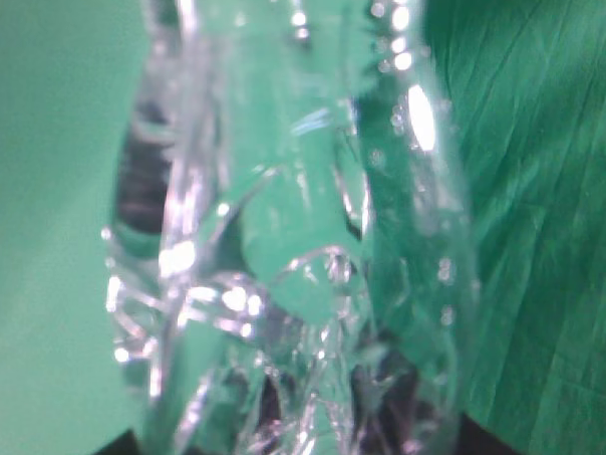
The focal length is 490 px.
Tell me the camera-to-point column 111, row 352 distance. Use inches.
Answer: approx. 10.0 inches
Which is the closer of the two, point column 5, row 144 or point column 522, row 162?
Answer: point column 5, row 144
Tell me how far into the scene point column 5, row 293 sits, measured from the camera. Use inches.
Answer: approx. 7.7 inches
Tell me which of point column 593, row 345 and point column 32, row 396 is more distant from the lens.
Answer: point column 593, row 345
